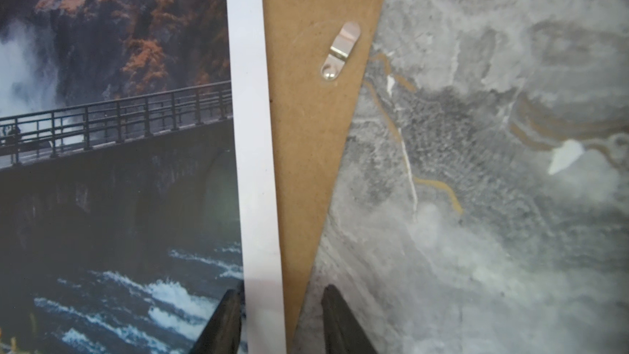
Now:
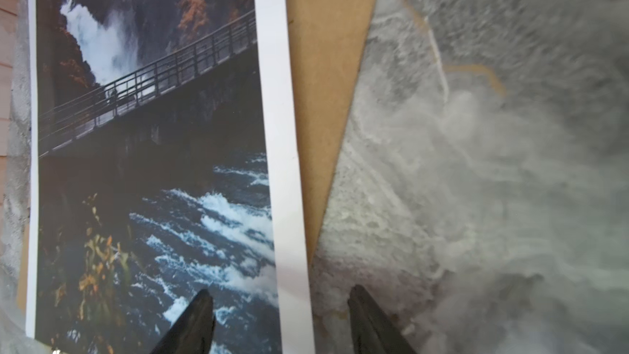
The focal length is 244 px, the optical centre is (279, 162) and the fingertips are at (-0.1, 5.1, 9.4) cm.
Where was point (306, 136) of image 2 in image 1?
[284, 227]
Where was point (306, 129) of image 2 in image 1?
[284, 219]
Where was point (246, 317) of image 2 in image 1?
out of view
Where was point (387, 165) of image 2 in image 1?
[362, 264]
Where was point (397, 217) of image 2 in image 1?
[371, 316]
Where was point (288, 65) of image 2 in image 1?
[271, 149]
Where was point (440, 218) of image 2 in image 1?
[408, 318]
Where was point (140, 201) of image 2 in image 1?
[54, 284]
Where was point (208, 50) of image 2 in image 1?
[166, 109]
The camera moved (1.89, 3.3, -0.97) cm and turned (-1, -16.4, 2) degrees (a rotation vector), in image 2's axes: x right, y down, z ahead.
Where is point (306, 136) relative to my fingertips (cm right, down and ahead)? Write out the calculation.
Match in image 1: (284, 227)
Lens distortion: small
Corrected for the turn = (284, 227) rotated by (1, 16.4, -2) degrees = (358, 224)
Disparity in y = 224 - 136 = 88 px
Pixels from centre = 224 - 162 = 62 px
Depth = (focal length × move down - pixels from centre × move ahead) / disparity = (244 × 3.3 - 62 × (-0.97)) / 88 = (805.2 - (-60.14)) / 88 = 865.34 / 88 = 9.8 cm
Right of the camera = (x - centre x) × depth / focal length = (306 - 279) × 9.8 / 244 = 1.1 cm
Down from the camera = (y - centre y) × depth / focal length = (136 - 162) × 9.8 / 244 = -1.0 cm
From the fingertips = (right, down, depth) - fingertips = (1.1, -1.0, 9.8) - (-0.1, 5.1, 9.4) = (1.2, -6.1, 0.4) cm
Between the fingers? no
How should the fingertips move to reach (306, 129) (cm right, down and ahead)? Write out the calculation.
Match in image 1: (284, 219)
Lens distortion: small
Corrected for the turn = (284, 219) rotated by (1, 16.4, -2) degrees = (358, 216)
Disparity in y = 216 - 129 = 87 px
Pixels from centre = 216 - 162 = 54 px
Depth = (focal length × move down - pixels from centre × move ahead) / disparity = (244 × 3.3 - 54 × (-0.97)) / 87 = (805.2 - (-52.38)) / 87 = 857.58 / 87 = 9.9 cm
Right of the camera = (x - centre x) × depth / focal length = (306 - 279) × 9.9 / 244 = 1.1 cm
Down from the camera = (y - centre y) × depth / focal length = (129 - 162) × 9.9 / 244 = -1.3 cm
From the fingertips = (right, down, depth) - fingertips = (1.1, -1.3, 9.9) - (-0.1, 5.1, 9.4) = (1.2, -6.4, 0.5) cm
Between the fingers? no
